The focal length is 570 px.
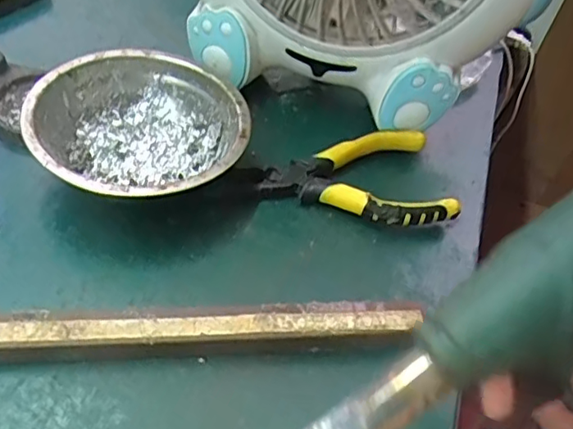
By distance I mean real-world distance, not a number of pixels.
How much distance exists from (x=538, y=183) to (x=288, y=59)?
21.24 inches

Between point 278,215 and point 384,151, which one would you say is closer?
point 278,215

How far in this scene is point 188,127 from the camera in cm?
38.1

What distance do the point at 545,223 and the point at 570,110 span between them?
0.597m

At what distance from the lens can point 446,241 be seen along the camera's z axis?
1.180 feet

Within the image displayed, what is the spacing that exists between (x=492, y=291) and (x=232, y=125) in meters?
0.208

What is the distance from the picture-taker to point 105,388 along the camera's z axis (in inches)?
10.47

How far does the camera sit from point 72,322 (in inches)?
10.53

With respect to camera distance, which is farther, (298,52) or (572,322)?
(298,52)

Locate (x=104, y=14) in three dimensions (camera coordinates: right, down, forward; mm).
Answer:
(-149, -164, 465)

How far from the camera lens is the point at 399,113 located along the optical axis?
1.280 ft

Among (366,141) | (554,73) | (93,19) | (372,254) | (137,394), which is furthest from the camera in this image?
(554,73)

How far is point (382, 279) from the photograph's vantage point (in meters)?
0.334

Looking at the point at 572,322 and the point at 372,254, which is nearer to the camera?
the point at 572,322

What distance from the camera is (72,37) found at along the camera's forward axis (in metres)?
0.440

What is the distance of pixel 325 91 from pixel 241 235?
0.497ft

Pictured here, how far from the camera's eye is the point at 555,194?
82.9 cm

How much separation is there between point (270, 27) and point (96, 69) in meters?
0.118

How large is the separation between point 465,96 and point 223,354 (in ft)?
0.950

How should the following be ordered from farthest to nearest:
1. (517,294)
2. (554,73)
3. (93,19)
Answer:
1. (554,73)
2. (93,19)
3. (517,294)

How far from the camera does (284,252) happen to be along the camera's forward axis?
0.337 meters

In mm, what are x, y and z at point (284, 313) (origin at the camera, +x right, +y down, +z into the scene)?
(-1, 50, 290)

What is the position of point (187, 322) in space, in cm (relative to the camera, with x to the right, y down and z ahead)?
(-4.9, 5.3, 27.9)
